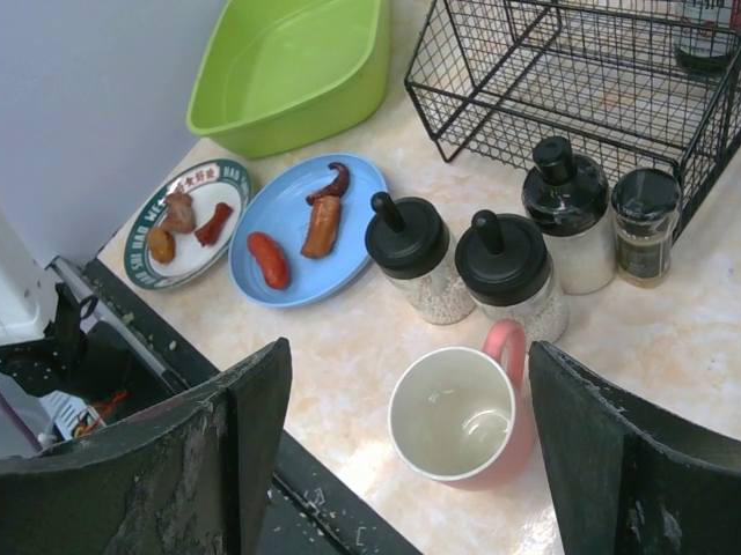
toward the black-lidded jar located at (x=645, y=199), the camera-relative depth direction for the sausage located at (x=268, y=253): closer
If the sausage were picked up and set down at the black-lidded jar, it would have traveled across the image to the right.
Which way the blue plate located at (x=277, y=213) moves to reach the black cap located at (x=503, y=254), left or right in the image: right.
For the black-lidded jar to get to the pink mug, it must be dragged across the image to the left.
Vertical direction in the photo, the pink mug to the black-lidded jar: up.
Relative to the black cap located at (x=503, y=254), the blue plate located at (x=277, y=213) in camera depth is farther.
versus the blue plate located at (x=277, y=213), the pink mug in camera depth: closer
